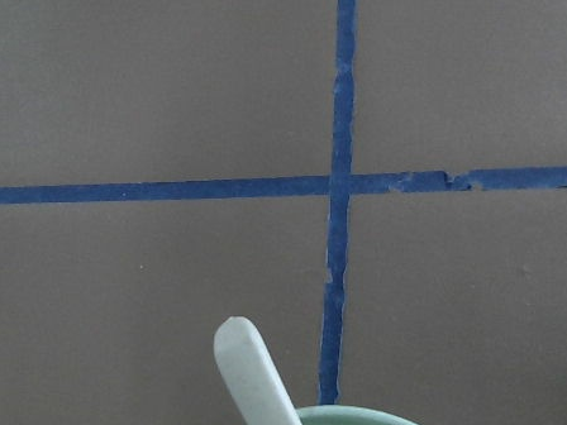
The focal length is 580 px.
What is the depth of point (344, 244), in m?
0.268
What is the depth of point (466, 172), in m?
0.262
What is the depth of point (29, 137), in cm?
33.1
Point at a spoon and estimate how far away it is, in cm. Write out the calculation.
Location: (244, 362)
Opposite edges: (241, 411), (285, 390)
Apparent size = √((285 − 241)² + (411 − 390)²) = 49 px
Physical size ≈ 1.7 cm
Depth = focal length × physical size / apparent size = 580 × 1.7 / 49 = 20.1 cm
